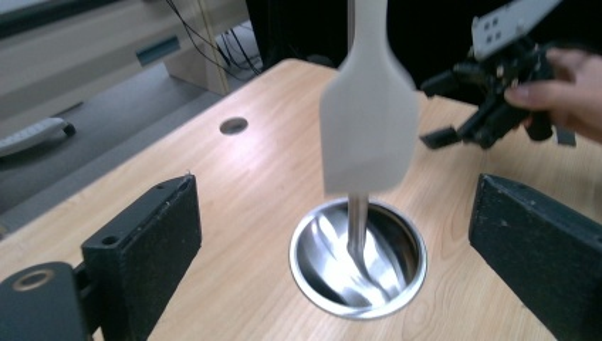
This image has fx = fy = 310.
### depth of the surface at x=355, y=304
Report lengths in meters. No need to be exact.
Approx. 0.29 meters.

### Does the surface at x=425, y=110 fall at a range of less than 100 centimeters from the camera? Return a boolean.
True

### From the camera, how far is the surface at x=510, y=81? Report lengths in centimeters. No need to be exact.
Approx. 29 centimeters.

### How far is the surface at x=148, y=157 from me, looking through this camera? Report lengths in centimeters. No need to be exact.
Approx. 49 centimeters.

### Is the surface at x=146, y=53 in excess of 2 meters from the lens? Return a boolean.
False

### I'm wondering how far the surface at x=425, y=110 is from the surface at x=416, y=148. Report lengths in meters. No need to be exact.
Approx. 0.10 meters.

